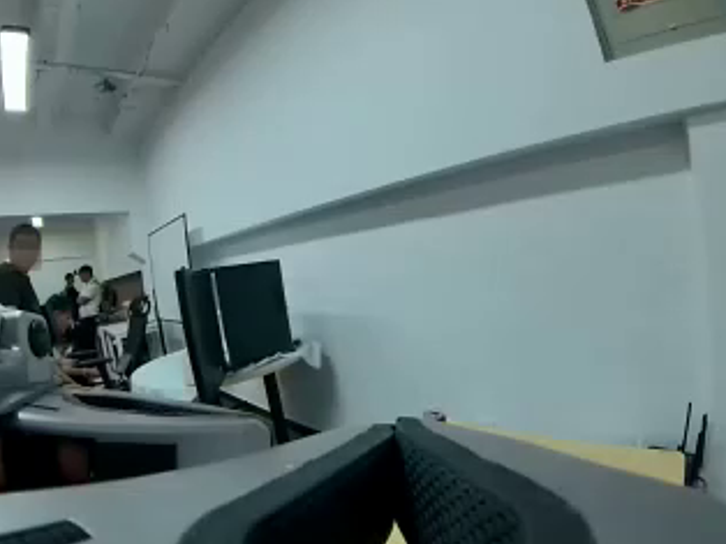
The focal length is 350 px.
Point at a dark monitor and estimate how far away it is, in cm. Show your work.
Pixel: (248, 290)
Edge pixels: (245, 265), (261, 359)
Size in the image = sqrt((261 - 245)^2 + (359 - 265)^2) = 95 px
Physical size ≈ 44.9 cm
Distance from the camera = focal length * physical size / size in the image = 350 * 44.9 / 95 = 165.4 cm
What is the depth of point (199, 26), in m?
2.203
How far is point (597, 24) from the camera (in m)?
0.927
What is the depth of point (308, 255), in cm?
200.5
